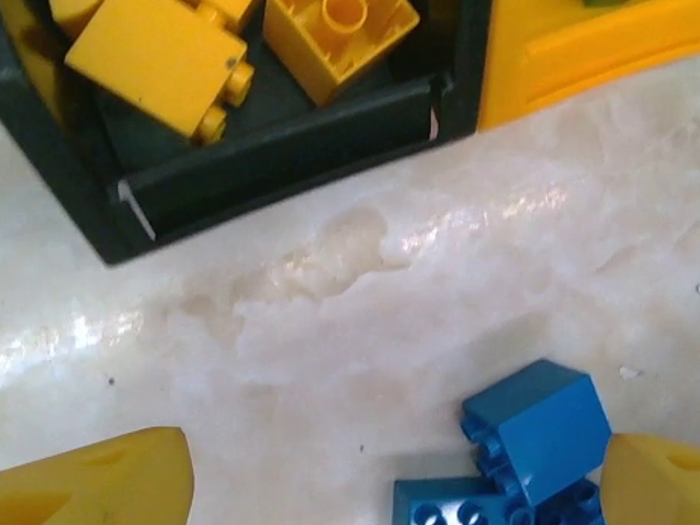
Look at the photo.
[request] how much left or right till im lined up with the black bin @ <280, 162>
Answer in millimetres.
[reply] 34 to the left
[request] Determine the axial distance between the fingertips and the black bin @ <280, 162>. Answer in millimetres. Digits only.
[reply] 94
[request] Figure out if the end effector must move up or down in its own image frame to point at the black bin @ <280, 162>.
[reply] up
